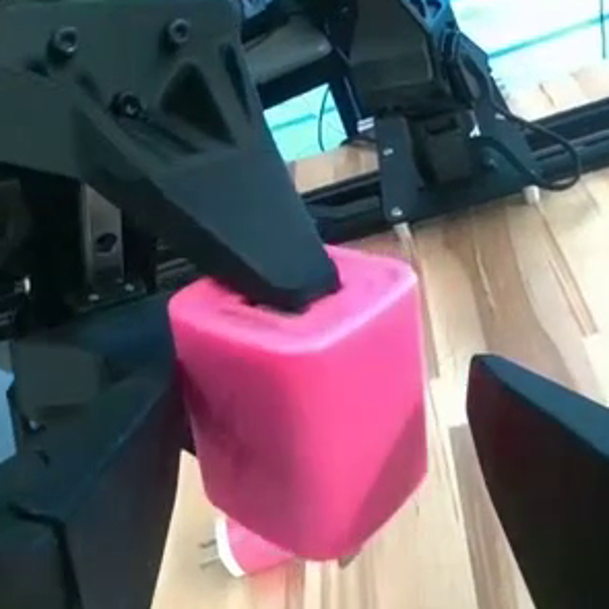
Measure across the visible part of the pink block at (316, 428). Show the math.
Actual size ≈ 3.9 cm
Opposite edges: (295, 313), (341, 557)
Size in pixels = √((341 - 295)² + (557 - 313)²) = 248 px
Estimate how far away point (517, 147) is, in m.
0.542
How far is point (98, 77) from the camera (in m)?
0.130
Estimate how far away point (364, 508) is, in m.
0.104
